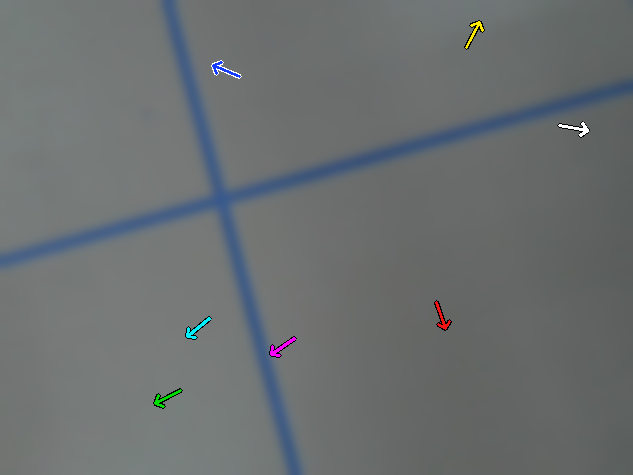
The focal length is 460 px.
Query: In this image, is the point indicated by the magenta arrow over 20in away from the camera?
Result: No
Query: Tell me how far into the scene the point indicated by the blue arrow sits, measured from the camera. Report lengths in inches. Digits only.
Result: 16.0
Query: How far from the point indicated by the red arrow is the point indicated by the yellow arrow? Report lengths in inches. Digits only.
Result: 10.7
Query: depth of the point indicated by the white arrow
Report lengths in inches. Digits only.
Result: 16.0
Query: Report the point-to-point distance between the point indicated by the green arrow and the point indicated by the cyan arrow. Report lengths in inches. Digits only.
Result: 2.5
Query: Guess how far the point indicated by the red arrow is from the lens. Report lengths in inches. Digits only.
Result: 15.8
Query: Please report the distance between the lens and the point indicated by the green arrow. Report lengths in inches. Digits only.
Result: 15.7
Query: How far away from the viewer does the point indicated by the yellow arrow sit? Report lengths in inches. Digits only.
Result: 16.1
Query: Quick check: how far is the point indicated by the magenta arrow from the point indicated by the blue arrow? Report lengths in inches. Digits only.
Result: 10.2
